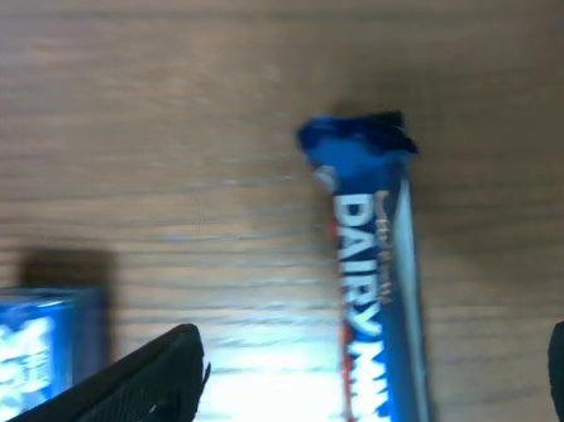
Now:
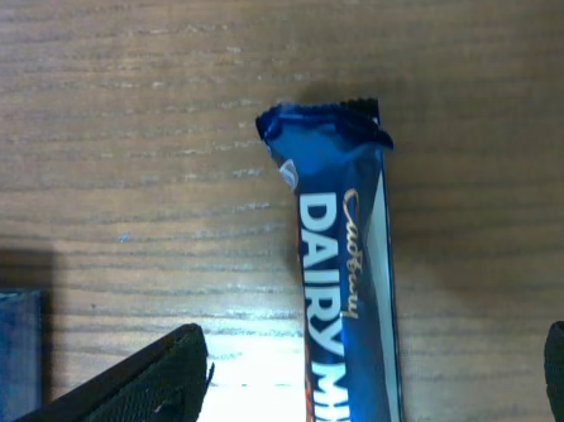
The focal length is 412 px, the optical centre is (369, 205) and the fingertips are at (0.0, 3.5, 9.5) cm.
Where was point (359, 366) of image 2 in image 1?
[392, 345]
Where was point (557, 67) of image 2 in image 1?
[562, 76]
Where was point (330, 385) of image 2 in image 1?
[368, 362]
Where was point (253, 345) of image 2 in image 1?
[290, 333]
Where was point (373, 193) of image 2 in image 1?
[397, 193]
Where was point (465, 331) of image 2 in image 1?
[483, 317]
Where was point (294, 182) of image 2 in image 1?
[331, 184]
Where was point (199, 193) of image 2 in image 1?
[241, 197]
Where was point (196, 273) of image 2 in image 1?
[240, 268]
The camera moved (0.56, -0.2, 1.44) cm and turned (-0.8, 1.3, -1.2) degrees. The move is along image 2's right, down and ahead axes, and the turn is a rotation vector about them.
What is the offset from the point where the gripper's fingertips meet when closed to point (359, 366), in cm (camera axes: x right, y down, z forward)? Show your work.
In image 1: (392, 345)
Lens distortion: small
Without the rotation = (392, 345) rotated by (0.8, -1.3, 1.2) degrees = (380, 339)
Shift in y = 339 − 366 = -27 px
Pixels from centre = 339 − 205 = 134 px
Depth = (focal length × move down − pixels from centre × move ahead) ÷ shift = (412 × (-0.2) − 134 × 1.44) ÷ (-27) = (-82.4 − 192.96) ÷ (-27) = -275.36 ÷ (-27) = 10.2 cm
Right of the camera = (x − centre x) × depth ÷ focal length = (359 − 369) × 10.2 ÷ 412 = -0.2 cm
Down from the camera = (y − centre y) × depth ÷ focal length = (366 − 205) × 10.2 ÷ 412 = 4.0 cm
Offset = (right, down, depth) − fingertips = (-0.2, 4.0, 10.2) − (0.0, 3.5, 9.5) = (-0.2, 0.5, 0.7) cm
Is that point where the fingertips would close? yes
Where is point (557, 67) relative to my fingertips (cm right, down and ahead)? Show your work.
In image 1: (562, 76)
Lens distortion: small
Without the rotation = (562, 76) rotated by (0.8, -1.3, 1.2) degrees = (554, 75)
Shift in y = 75 − 67 = 8 px, too small to triangulate
Depth by eye ≈ 12.6 cm
Right of the camera = (x − centre x) × depth ÷ focal length = (557 − 369) × 12.6 ÷ 412 = 5.7 cm
Down from the camera = (y − centre y) × depth ÷ focal length = (67 − 205) × 12.6 ÷ 412 = -4.2 cm
Offset = (right, down, depth) − fingertips = (5.7, -4.2, 12.6) − (0.0, 3.5, 9.5) = (5.7, -7.7, 3.1) cm
Is that point where the fingertips would close? no
